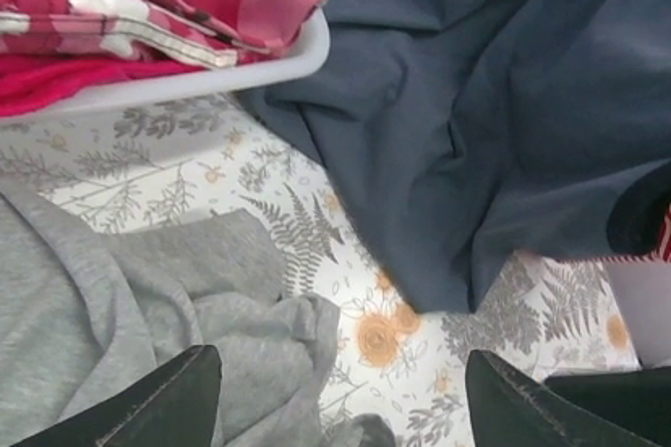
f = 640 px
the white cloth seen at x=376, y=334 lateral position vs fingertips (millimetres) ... 25 to the right
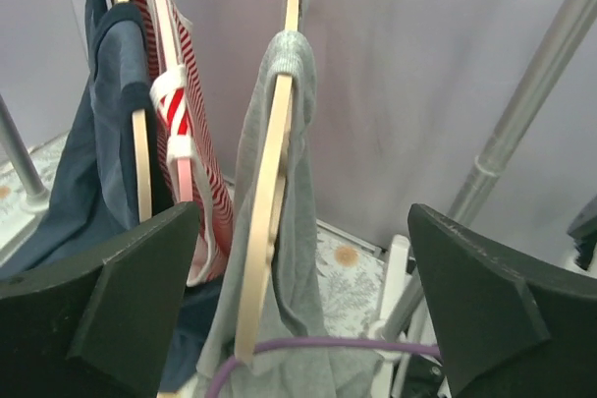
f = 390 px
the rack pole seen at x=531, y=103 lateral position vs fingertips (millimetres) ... 152 to the right
